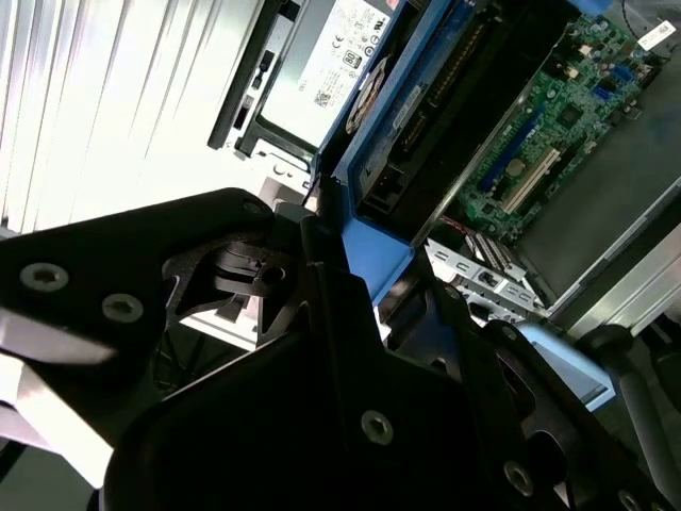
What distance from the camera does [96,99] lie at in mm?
464

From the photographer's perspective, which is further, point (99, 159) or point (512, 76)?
point (99, 159)

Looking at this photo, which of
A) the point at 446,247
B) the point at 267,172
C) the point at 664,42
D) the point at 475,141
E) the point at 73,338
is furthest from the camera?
the point at 664,42

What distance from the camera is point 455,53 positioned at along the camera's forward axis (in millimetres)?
116

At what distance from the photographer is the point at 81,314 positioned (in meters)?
0.06

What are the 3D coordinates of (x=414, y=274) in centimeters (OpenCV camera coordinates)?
(2.4, 0.7, 13.3)

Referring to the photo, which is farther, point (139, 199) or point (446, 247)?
point (139, 199)

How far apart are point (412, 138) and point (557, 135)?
1.334 feet

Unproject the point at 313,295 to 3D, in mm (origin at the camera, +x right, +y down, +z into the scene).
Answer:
(-5, 9, 90)

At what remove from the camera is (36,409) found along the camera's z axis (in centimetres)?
6.6

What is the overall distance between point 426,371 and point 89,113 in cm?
52.0

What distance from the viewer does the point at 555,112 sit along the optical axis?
1.456 ft

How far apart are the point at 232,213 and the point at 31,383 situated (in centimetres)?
5.1

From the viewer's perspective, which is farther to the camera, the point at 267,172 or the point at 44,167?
the point at 44,167

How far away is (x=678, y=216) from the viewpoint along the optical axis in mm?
334

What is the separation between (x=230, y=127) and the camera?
1.017ft

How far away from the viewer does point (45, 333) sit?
6.1 cm

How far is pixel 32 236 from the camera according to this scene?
7.0cm

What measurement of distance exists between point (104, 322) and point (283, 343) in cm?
3.1

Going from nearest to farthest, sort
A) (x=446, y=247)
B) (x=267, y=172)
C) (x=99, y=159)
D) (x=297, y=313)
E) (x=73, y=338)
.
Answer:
(x=73, y=338), (x=297, y=313), (x=267, y=172), (x=446, y=247), (x=99, y=159)

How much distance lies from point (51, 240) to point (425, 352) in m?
0.09

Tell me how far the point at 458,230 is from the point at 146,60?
36.7 centimetres

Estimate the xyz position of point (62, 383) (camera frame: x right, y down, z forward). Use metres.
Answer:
(-0.042, 0.020, 0.064)
